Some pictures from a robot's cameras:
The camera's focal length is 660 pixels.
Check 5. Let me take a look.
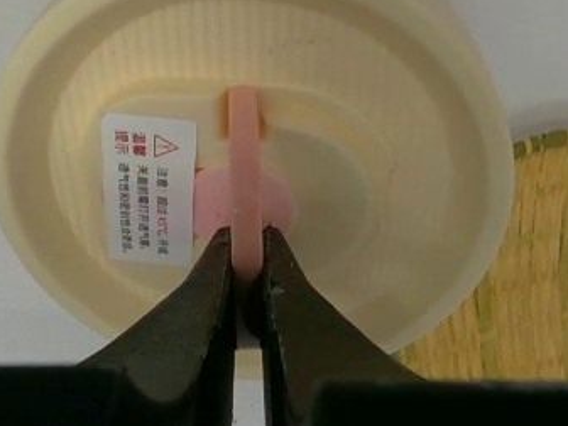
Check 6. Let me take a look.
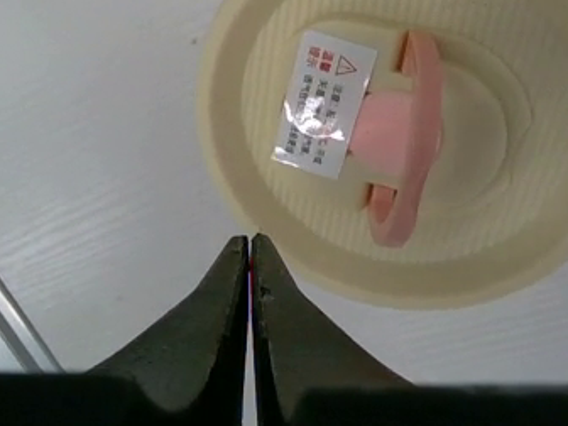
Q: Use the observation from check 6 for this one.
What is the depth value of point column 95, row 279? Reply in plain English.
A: About 12.4 in.
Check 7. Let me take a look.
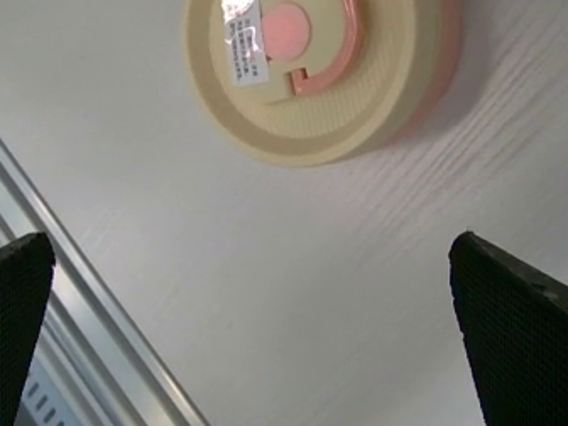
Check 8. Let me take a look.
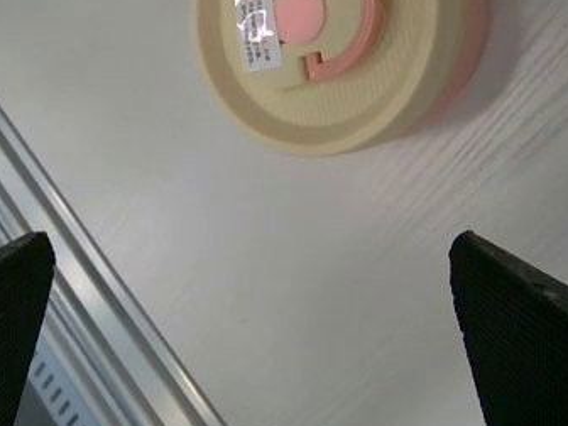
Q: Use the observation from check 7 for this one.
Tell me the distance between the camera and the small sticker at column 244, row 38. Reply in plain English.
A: That's 11.1 in.
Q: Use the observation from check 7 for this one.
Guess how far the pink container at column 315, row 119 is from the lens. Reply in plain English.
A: Somewhere near 11.0 in.
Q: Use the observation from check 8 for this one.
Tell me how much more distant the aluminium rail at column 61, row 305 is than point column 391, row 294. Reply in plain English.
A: Around 5.2 in, I think.
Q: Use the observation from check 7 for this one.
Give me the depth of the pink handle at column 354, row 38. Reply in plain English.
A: Depth: 10.1 in.
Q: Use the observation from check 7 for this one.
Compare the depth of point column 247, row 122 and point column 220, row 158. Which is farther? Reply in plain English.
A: That would be point column 220, row 158.
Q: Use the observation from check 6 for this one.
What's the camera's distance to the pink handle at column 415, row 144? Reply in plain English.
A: I'd say 6.9 in.
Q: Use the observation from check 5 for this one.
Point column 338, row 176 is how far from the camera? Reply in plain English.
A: Close to 5.5 in.
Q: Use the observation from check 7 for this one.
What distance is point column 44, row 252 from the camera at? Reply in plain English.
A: Roughly 5.7 in from the viewpoint.
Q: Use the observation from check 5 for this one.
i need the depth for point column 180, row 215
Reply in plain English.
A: Close to 5.8 in.
